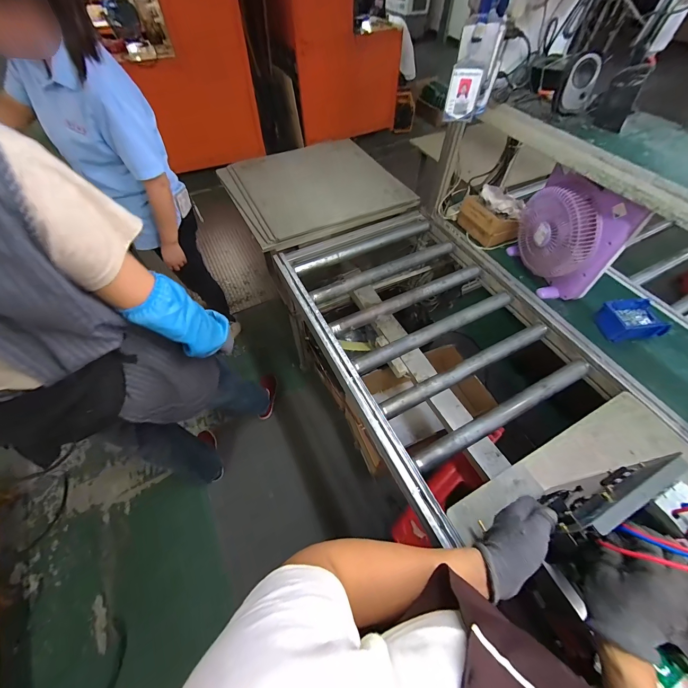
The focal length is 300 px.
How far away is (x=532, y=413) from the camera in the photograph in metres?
1.407

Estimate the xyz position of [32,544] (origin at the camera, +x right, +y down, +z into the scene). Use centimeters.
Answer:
(-129.3, 83.1, 124.1)

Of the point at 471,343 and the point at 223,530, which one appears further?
the point at 471,343

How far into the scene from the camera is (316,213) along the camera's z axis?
1208 mm

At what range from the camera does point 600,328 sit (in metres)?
0.905

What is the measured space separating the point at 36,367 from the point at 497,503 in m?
0.873

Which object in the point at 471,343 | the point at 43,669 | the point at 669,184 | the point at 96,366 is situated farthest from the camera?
the point at 471,343

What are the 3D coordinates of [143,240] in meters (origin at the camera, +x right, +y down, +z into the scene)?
(-0.751, -0.387, 1.124)

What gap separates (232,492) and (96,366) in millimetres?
963

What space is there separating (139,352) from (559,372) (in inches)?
42.41

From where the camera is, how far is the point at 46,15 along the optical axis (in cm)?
68.4

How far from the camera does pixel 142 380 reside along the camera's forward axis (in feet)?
2.108

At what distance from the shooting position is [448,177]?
1118mm

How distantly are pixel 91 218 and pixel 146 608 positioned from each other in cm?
136.8

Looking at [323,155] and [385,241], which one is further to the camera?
[323,155]

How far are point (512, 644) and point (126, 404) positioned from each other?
2.326 feet

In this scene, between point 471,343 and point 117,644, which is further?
point 471,343

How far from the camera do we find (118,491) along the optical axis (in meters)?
1.358

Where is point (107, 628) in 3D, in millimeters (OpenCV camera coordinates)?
(-870, 1050, 1104)

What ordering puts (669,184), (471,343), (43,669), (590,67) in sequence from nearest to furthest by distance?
(669,184)
(590,67)
(43,669)
(471,343)

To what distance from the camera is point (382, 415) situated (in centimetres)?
74.4

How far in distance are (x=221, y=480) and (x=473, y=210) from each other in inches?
58.50

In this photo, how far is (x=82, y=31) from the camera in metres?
0.713
